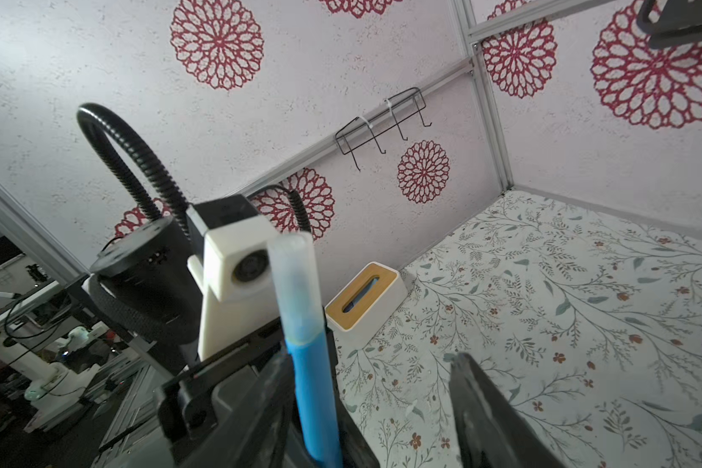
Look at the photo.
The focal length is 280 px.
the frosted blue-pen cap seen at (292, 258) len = 1.4 inches
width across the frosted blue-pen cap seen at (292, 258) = 0.5 inches
